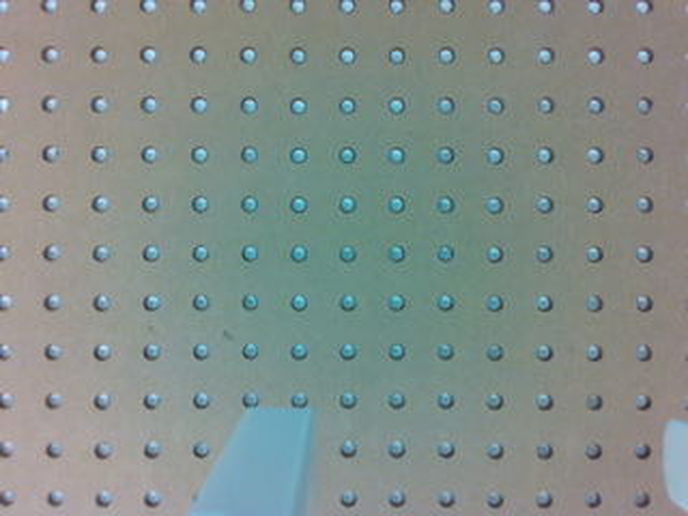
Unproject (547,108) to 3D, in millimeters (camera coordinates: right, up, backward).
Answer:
(104, 76, -341)

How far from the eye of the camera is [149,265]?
342 mm

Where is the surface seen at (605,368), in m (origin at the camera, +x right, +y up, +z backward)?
(0.134, -0.058, -0.344)

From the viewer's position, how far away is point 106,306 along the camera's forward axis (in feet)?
1.12

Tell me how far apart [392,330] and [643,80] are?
0.595ft

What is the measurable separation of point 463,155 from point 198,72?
142 millimetres

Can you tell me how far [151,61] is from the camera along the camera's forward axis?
339 mm

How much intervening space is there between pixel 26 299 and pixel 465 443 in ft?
0.78

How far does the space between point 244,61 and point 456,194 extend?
0.424ft

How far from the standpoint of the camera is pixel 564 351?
343 millimetres

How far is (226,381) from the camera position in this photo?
344mm

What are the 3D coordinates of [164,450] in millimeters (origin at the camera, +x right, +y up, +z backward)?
(-94, -101, -344)

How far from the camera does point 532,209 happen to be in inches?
13.46

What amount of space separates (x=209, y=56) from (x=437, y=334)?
18.5cm

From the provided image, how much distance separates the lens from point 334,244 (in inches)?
13.47

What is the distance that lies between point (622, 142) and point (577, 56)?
0.05 metres

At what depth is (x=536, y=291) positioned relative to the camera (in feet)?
1.12

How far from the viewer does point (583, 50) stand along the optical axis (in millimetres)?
340
